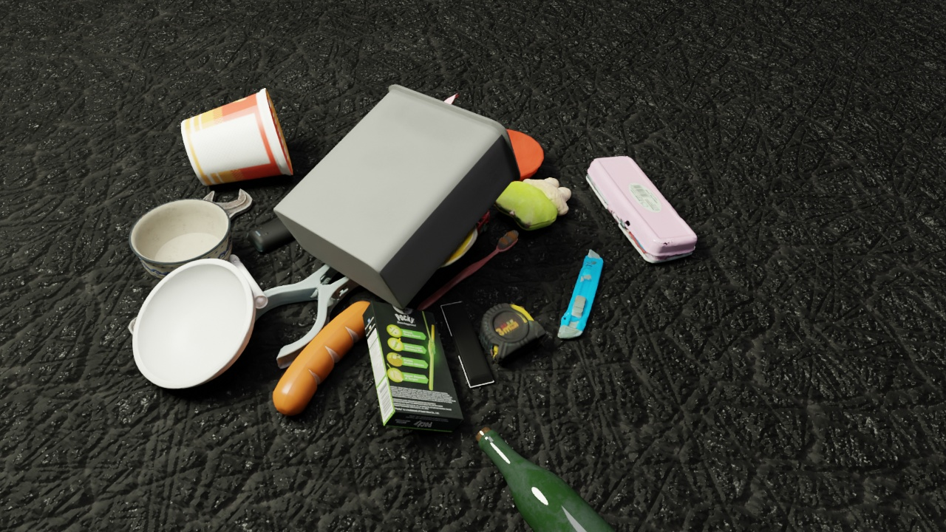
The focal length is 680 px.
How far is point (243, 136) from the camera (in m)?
0.903
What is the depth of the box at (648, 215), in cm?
95.3
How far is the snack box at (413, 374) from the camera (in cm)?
73.2
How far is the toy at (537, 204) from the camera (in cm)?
94.6
